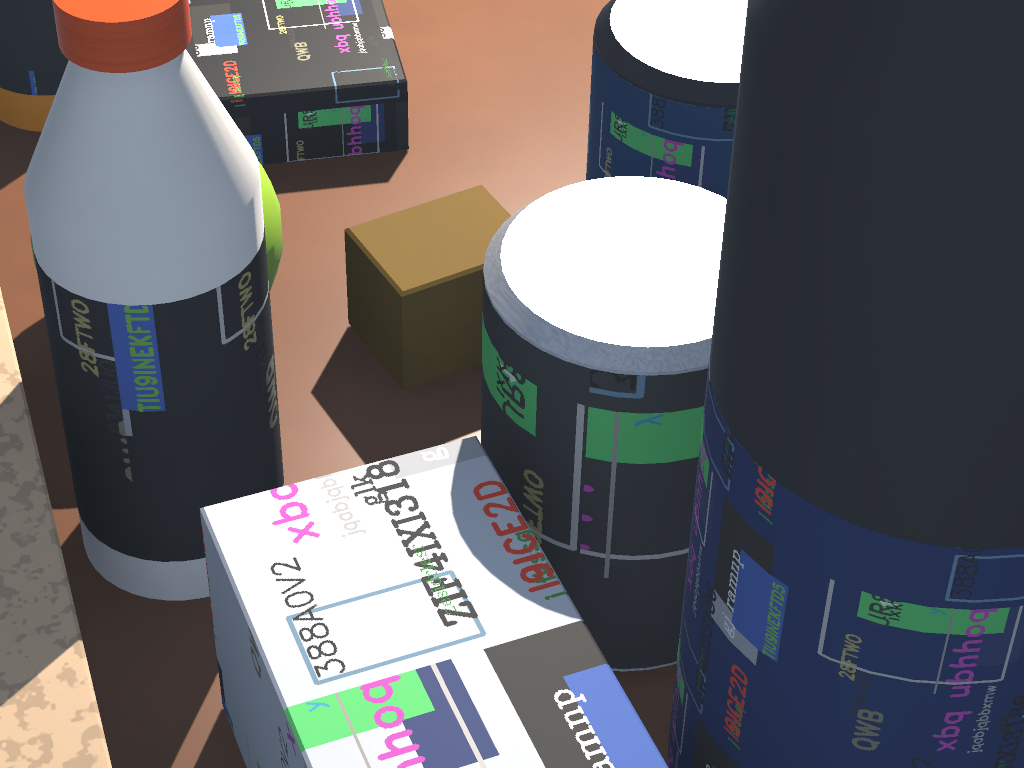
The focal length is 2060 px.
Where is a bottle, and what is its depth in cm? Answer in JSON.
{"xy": [152, 293], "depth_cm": 48.2}
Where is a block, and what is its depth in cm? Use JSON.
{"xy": [422, 284], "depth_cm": 59.4}
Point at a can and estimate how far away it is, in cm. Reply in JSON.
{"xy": [605, 393], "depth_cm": 46.9}
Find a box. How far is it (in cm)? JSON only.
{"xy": [304, 75], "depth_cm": 69.2}
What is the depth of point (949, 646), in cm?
37.1
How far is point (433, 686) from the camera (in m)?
0.437
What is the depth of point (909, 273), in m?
0.321
